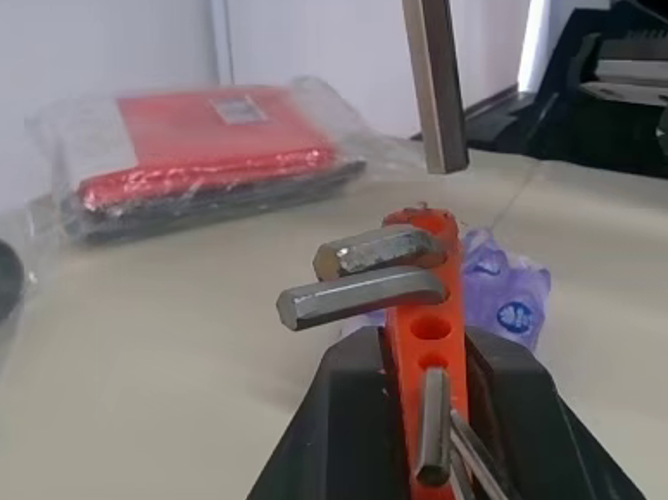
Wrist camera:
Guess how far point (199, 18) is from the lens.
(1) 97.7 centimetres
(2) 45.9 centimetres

1

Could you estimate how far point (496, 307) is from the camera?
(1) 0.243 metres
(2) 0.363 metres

2

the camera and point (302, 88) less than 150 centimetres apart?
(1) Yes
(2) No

1

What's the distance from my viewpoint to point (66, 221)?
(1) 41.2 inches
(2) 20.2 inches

2

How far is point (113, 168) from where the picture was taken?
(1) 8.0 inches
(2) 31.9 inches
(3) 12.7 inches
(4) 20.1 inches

4

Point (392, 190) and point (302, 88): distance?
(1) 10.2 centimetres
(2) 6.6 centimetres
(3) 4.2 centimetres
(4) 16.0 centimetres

4

